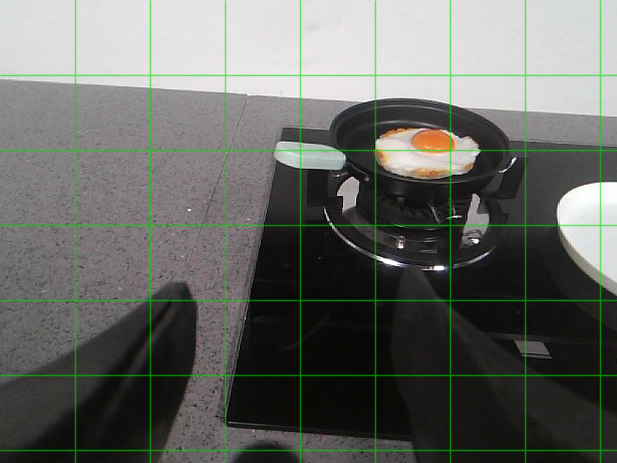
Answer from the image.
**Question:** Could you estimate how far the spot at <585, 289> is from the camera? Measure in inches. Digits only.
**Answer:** 17.0

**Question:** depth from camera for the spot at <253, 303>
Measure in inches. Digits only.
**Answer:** 16.0

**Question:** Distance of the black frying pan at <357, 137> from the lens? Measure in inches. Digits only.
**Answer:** 19.3

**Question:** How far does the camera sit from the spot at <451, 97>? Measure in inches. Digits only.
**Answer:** 27.9

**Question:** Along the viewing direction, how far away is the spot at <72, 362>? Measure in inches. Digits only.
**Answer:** 3.2

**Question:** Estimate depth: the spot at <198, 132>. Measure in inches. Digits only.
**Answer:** 24.8

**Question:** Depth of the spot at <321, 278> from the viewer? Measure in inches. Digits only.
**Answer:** 17.0

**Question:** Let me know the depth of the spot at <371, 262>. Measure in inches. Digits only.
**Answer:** 17.5

